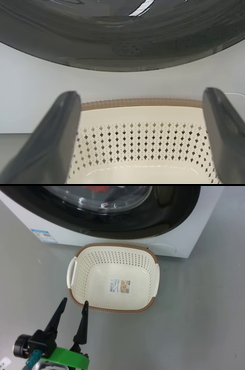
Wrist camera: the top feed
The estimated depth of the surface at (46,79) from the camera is 47.3 centimetres.
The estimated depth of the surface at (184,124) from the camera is 49.6 centimetres.
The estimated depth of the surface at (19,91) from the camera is 49.8 centimetres.
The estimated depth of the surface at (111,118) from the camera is 49.0 centimetres.
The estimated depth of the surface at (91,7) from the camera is 34.7 centimetres.
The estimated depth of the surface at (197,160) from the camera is 53.7 centimetres.
